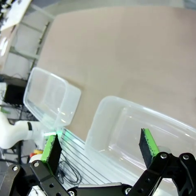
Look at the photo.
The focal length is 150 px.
[request] Which is closer to the camera if you compare the spot at [15, 90] and the spot at [124, 35]?
[a] the spot at [15, 90]
[b] the spot at [124, 35]
[reply] b
[request] Say which is nearer to the lens: the spot at [135, 52] or the spot at [22, 35].
[a] the spot at [135, 52]
[b] the spot at [22, 35]
[reply] a
[request] Quick check: how far is the spot at [135, 52] from the spot at [124, 35]?
[a] 9.5cm
[b] 18.3cm
[reply] a
[request] I'd like the distance from the camera to the spot at [125, 54].
[a] 21.8cm
[b] 52.3cm
[c] 14.0cm
[d] 33.8cm
[reply] b
[request] In three-dimensional space, how far apart are the spot at [15, 90] and the spot at [125, 54]?
[a] 160.5cm
[b] 96.5cm
[reply] a
[request] Looking from the camera, how much further away is the spot at [106, 51] than the spot at [120, 118]?
[a] 7.8cm
[b] 12.9cm
[reply] a
